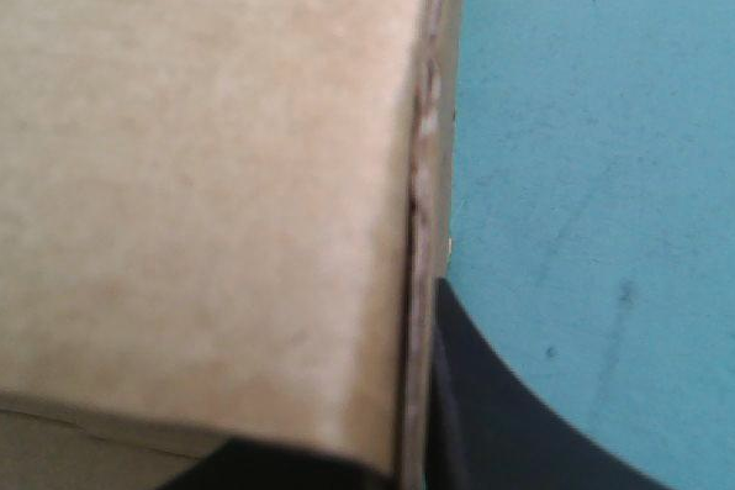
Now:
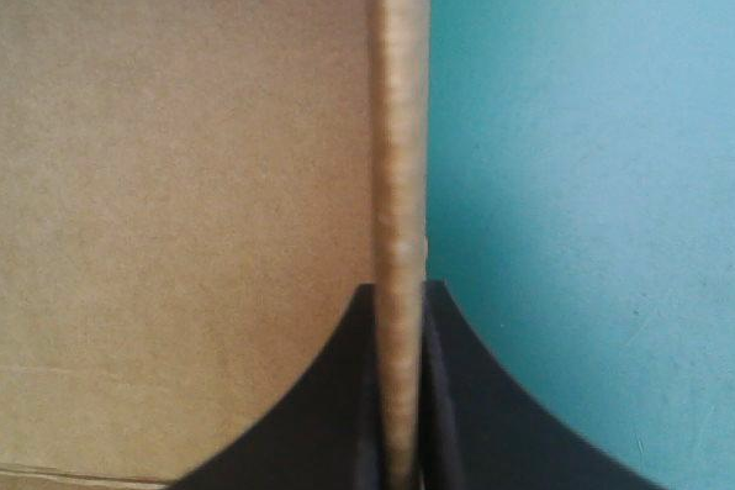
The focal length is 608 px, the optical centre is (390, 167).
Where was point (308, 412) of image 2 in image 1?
on the gripper
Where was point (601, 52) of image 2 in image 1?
out of view
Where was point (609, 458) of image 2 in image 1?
on the gripper
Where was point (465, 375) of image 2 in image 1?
on the gripper
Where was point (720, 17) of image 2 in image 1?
out of view
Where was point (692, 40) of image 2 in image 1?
out of view
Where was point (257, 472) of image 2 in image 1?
on the gripper
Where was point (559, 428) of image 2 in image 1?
on the gripper
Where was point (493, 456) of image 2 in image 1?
on the gripper
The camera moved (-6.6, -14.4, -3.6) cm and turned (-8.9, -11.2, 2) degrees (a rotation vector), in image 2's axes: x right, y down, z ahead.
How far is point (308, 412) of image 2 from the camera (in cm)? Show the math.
Same point in image 1: it moves with the camera, so can't triangulate
Depth by eye ≈ 7.5 cm
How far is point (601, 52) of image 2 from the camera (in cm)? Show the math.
Same point in image 1: out of view, so can't triangulate
Depth by eye ≈ 33.0 cm
